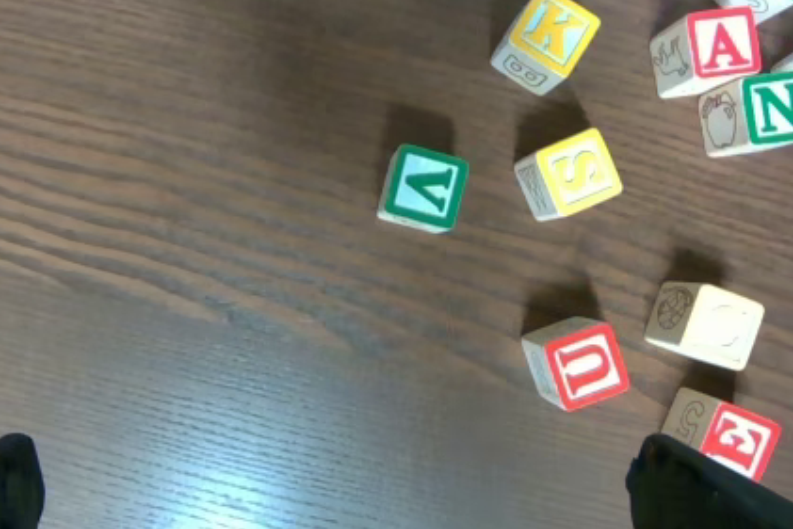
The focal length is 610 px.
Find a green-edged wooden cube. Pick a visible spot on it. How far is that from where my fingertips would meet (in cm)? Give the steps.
Where the fingertips would meet: pixel (324, 472), depth: about 9.5 cm
Green-edged wooden cube: pixel (428, 176), depth: about 25.7 cm
Forward = object depth - fingertip depth = 25.7 - 9.5 = 16.2 cm
Right of the fingertips: about 4.2 cm
Down from the fingertips: about -6.7 cm
Straight-line distance = sqrt(forward^2 + right^2 + down^2) = sqrt(16.2^2 + 4.2^2 + (-6.7)^2) = 18.0 cm
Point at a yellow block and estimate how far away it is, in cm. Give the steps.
Pixel: (554, 31)
Edges: (524, 12), (584, 49)
Size in the image = sqrt((584 - 524)^2 + (49 - 12)^2) = 70 px
Physical size: about 3.0 cm
Depth = focal length * physical size / size in the image = 610 * 3.0 / 70 = 26.1 cm
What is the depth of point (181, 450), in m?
0.283
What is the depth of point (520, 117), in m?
0.289
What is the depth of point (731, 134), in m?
0.271
